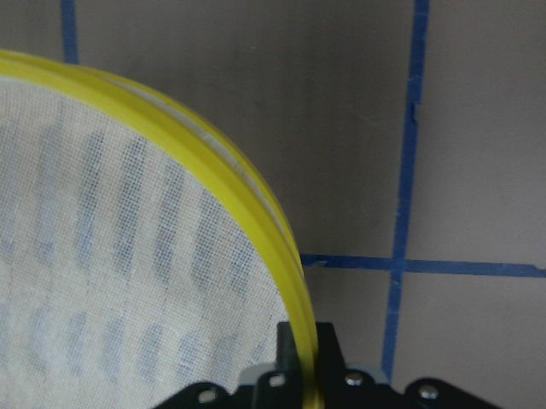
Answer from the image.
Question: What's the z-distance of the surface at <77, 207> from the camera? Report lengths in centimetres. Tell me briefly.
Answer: The range from the camera to the surface at <77, 207> is 16.0 cm.

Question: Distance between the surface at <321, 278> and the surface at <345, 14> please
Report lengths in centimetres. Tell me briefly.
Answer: The surface at <321, 278> and the surface at <345, 14> sit about 18.7 cm from each other.

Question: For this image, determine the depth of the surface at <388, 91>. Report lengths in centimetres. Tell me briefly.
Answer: The camera sees the surface at <388, 91> at a depth of 27.3 cm.

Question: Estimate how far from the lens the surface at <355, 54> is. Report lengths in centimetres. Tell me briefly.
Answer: Seen from the camera, the surface at <355, 54> lies at a depth of 26.8 cm.

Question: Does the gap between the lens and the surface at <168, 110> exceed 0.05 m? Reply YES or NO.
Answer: YES.

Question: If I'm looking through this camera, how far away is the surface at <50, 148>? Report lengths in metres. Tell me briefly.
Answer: Relative to the camera, the surface at <50, 148> sits at a depth of 0.151 m.

